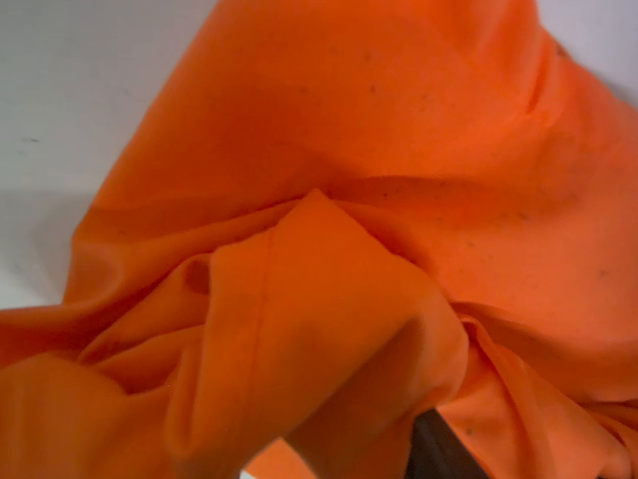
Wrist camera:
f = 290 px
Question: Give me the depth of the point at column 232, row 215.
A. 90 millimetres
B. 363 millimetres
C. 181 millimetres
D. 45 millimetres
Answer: A

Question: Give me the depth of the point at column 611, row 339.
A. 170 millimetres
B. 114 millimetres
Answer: B

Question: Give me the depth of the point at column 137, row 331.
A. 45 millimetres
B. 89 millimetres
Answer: B

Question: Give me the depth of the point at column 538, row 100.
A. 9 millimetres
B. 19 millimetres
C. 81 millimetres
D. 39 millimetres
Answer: C

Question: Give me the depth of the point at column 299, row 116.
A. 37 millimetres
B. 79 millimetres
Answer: B

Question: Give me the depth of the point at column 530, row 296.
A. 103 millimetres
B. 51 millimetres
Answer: A

